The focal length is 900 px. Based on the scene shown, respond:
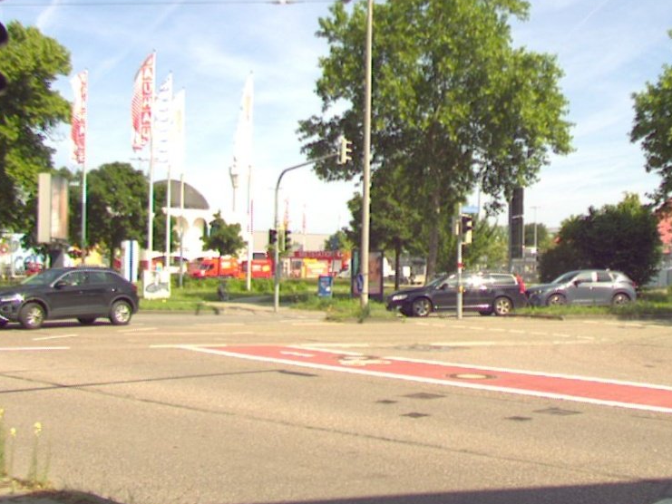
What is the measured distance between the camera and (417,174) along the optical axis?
39.3 m

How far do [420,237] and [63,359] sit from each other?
30.4 metres

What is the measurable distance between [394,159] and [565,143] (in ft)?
23.8

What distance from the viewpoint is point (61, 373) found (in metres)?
13.9

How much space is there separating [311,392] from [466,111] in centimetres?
2352

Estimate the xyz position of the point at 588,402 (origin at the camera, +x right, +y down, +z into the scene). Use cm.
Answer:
(299, 172, 1051)

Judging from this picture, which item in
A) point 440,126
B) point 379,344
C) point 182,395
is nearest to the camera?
point 182,395

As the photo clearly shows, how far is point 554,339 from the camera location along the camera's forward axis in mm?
21403

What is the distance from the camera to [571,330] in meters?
24.3

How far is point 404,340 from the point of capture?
2118cm

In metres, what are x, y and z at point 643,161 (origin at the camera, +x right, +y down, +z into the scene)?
(13.80, -3.90, 39.58)

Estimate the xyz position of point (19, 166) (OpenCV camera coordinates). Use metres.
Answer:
(-21.16, -5.59, 62.62)

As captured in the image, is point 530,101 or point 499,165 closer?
point 530,101

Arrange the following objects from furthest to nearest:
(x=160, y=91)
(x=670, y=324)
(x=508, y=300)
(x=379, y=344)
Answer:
(x=160, y=91), (x=508, y=300), (x=670, y=324), (x=379, y=344)

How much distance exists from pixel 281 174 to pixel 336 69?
509 centimetres

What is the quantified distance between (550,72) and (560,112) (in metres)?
2.82

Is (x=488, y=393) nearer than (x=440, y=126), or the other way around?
(x=488, y=393)

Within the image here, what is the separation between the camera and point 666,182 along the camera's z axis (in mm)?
43914

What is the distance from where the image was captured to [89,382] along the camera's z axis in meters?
12.7

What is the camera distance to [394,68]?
3365cm

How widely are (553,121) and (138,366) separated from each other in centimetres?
2606

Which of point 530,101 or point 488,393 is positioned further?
point 530,101

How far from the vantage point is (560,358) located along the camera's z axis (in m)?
16.7
